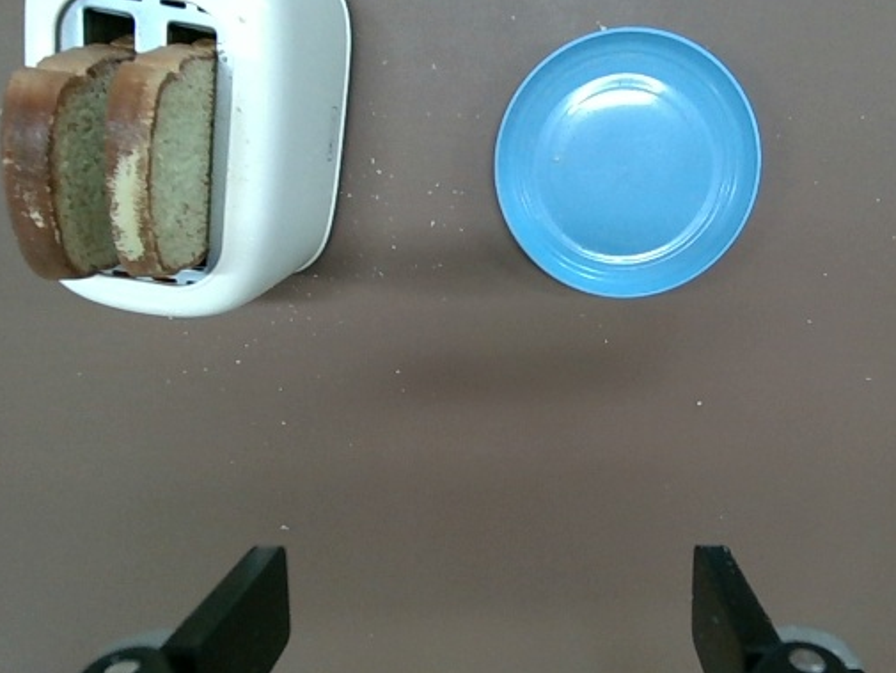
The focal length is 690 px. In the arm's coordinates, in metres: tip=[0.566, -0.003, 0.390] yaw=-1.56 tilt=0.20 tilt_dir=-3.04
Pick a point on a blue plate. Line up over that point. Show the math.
Blue plate: at (627, 151)
Spot straight below the gripper: (513, 234)
Offset right in the picture ~ 0.089 m
Offset up in the picture ~ 0.064 m
Picture right, in the arm's axes = (cos(yaw), sin(yaw)) = (cos(-1.56), sin(-1.56)) = (0.011, -1.000)
Picture up, in the arm's axes = (-sin(yaw), cos(yaw)) = (1.000, 0.011)
Move = offset right * picture right + offset up * picture up = 0.089 * (0.011, -1.000) + 0.064 * (1.000, 0.011) = (0.065, -0.088) m
New position = tip + move = (0.566, -0.003) + (0.065, -0.088) = (0.631, -0.091) m
Length of the move = sqrt(0.065**2 + (-0.088)**2) = 0.109 m
Lined up before moving (within 0.02 m)? 0.109 >= 0.02, so no
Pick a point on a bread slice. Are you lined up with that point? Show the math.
Bread slice: at (162, 98)
Spot straight below the gripper: (513, 234)
Offset right in the picture ~ -0.149 m
Offset up in the picture ~ 0.109 m
Picture right, in the arm's axes = (cos(yaw), sin(yaw)) = (cos(-1.56), sin(-1.56)) = (0.011, -1.000)
Picture up, in the arm's axes = (-sin(yaw), cos(yaw)) = (1.000, 0.011)
Move = offset right * picture right + offset up * picture up = -0.149 * (0.011, -1.000) + 0.109 * (1.000, 0.011) = (0.107, 0.150) m
New position = tip + move = (0.566, -0.003) + (0.107, 0.150) = (0.673, 0.147) m
Length of the move = sqrt(0.107**2 + 0.150**2) = 0.184 m
Lined up (within 0.02 m)? 0.184 >= 0.02, so no
